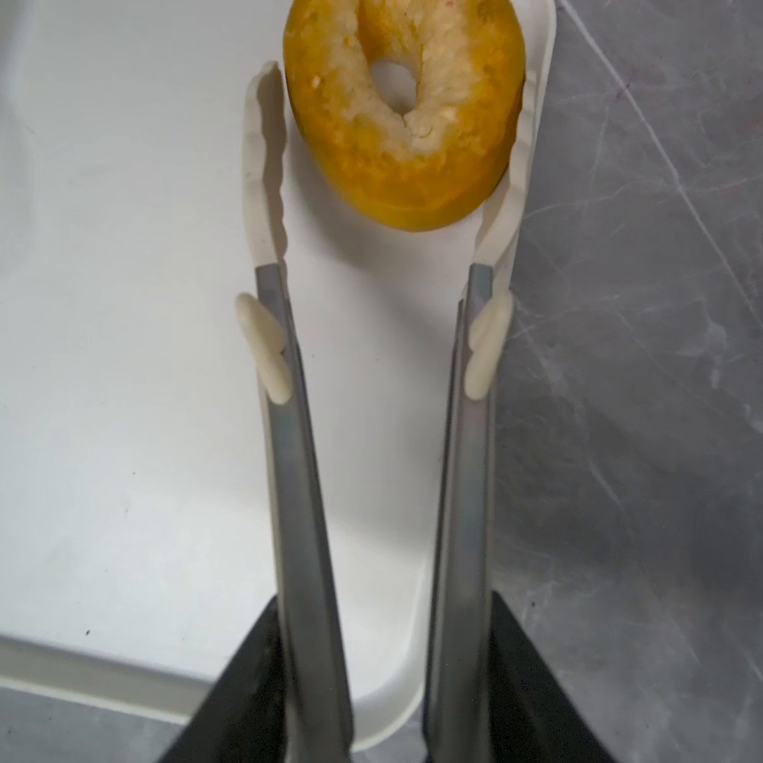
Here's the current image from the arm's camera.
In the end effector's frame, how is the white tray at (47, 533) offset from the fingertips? Left by 126 millimetres, down by 38 millimetres, forward by 58 millimetres.
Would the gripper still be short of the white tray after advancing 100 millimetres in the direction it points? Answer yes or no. No.
